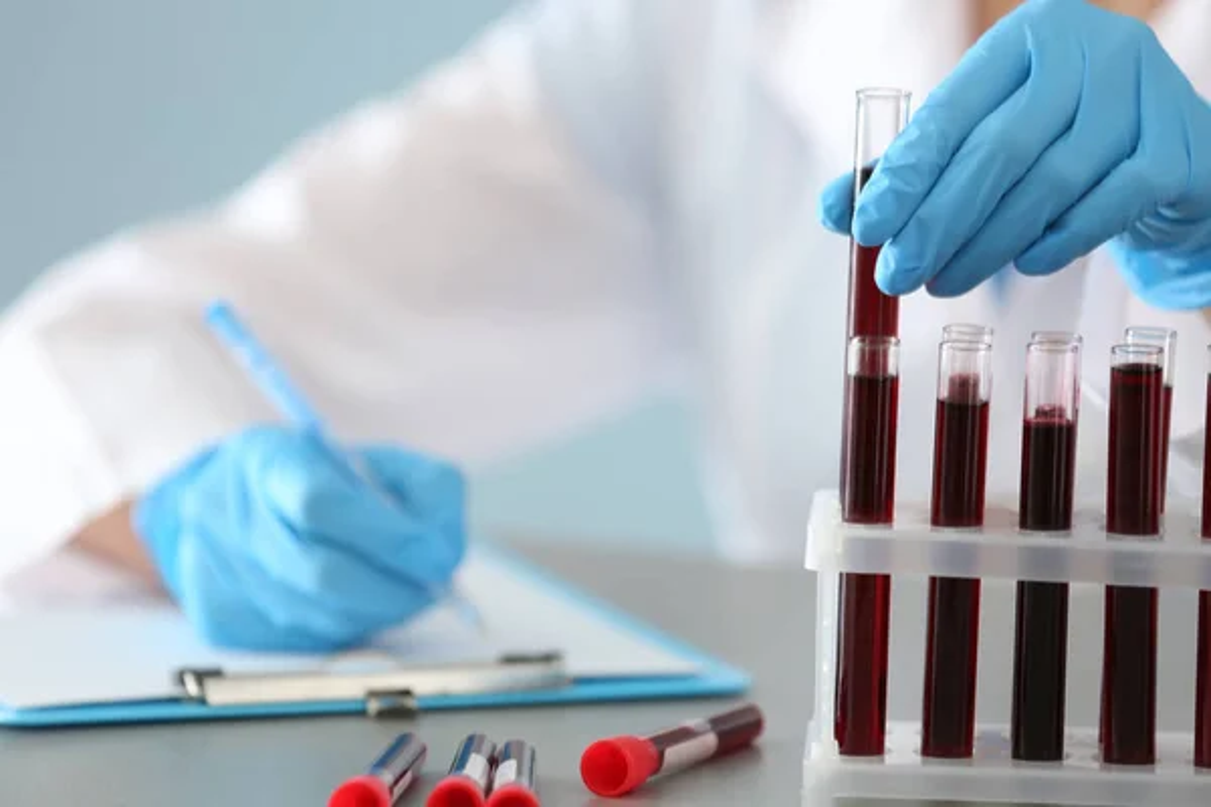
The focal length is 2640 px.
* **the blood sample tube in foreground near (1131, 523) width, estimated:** 1.2 cm
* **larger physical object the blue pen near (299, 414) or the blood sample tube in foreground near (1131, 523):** The blue pen
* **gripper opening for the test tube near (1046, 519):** 1.2 cm
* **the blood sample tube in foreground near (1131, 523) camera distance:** 64.7 cm
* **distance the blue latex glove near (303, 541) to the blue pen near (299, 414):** 7.0 cm
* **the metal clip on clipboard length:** 11.1 cm
